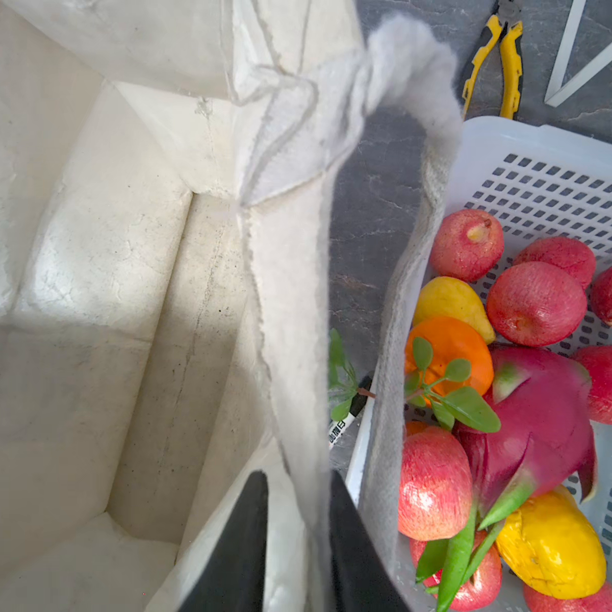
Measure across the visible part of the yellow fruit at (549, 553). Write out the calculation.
True size ≈ 6.0 cm
Opposite edges: (517, 575), (591, 527)
Size in the image = √((591 − 517)² + (575 − 527)²) = 88 px
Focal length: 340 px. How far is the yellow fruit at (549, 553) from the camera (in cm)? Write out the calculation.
Depth = focal length × true size ÷ size in the image = 340 × 6.0 ÷ 88 = 23.2 cm
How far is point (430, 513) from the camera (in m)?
0.196
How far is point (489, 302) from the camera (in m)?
0.270
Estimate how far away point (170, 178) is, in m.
0.291
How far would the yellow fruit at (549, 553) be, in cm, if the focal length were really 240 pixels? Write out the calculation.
Depth = focal length × true size ÷ size in the image = 240 × 6.0 ÷ 88 = 16.4 cm
